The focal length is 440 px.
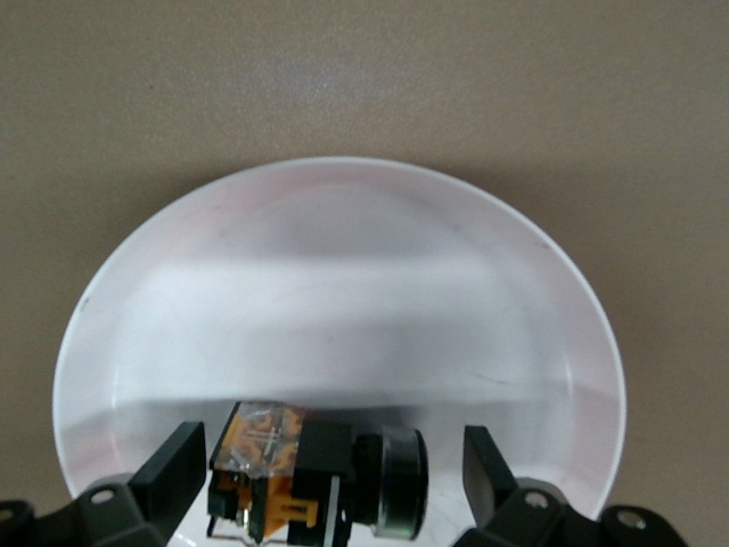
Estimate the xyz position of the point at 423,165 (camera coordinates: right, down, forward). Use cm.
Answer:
(1.8, -3.5, 14.1)

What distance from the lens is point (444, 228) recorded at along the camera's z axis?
140mm

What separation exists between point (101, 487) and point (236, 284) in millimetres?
66

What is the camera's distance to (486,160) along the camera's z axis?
140 mm

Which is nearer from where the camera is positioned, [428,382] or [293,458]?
[293,458]

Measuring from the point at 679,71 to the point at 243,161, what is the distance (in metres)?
0.138

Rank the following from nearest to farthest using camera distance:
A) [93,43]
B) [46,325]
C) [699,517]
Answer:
[93,43], [46,325], [699,517]

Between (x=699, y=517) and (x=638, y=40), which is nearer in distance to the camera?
(x=638, y=40)

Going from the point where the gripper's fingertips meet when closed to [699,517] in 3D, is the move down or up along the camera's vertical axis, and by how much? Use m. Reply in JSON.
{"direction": "down", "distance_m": 0.038}

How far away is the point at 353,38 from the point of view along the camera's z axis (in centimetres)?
13.0

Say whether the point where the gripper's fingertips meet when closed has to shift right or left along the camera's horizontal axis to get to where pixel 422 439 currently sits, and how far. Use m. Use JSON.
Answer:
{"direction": "right", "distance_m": 0.029}

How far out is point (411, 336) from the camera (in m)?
0.152

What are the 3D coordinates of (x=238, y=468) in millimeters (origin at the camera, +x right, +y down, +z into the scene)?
(-38, 57, 129)

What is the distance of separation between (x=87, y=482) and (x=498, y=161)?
0.567 ft

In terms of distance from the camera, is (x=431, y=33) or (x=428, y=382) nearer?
(x=431, y=33)

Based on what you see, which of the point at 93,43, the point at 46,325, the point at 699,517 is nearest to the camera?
the point at 93,43

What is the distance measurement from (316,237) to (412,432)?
74 millimetres

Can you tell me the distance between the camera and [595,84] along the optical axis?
0.135 metres

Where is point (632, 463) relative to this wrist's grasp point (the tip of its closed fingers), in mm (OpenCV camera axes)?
(114, 13, 6)

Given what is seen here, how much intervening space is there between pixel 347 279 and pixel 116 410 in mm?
93

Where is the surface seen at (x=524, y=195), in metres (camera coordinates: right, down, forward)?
(0.051, -0.026, 0.143)

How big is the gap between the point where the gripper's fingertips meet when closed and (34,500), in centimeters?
12.2

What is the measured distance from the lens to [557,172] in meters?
0.141

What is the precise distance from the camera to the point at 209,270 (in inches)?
5.68

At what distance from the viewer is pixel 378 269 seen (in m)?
0.146

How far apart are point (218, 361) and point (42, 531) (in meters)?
0.064

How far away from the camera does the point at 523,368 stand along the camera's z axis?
0.507 ft
